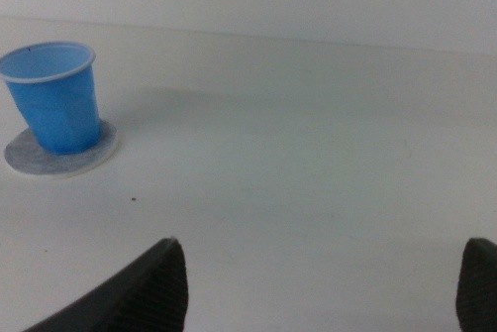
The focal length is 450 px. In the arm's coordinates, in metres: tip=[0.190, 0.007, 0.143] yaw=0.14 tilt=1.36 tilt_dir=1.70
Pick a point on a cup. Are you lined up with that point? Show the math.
Cup: at (52, 96)
Where the gripper would land if it went straight down: below the image
Offset right in the image ≈ -0.190 m
Offset up in the image ≈ 0.225 m
Image right, in the arm's axes = (cos(yaw), sin(yaw)) = (cos(0.14), sin(0.14)) = (0.990, 0.140)
Image up, in the arm's axes = (-sin(yaw), cos(yaw)) = (-0.140, 0.990)
Move = offset right × image right + offset up × image up = -0.190 × (0.990, 0.140) + 0.225 × (-0.140, 0.990) = (-0.220, 0.196) m
Goal = tip + move = (0.190, 0.007) + (-0.220, 0.196) = (-0.030, 0.203) m
Length of the move = √((-0.220)² + 0.196²) = 0.295 m
Lined up (within 0.02 m)? 0.295 ≥ 0.02, so no
